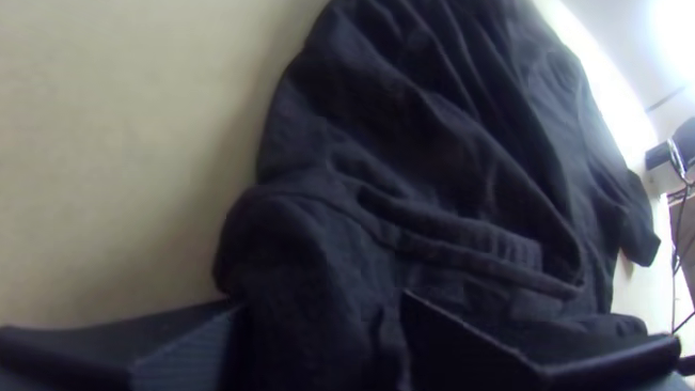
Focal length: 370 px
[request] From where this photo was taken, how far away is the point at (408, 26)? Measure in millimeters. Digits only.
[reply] 218
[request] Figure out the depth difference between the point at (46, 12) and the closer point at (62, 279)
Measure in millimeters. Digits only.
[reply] 28
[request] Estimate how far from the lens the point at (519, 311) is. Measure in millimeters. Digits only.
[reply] 174
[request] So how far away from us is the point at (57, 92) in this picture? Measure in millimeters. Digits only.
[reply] 124
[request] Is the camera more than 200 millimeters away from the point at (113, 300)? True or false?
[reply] False
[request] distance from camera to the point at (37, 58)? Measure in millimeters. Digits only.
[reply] 123
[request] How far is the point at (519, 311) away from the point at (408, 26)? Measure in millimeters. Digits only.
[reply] 183
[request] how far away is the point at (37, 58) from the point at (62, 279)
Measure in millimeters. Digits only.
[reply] 111
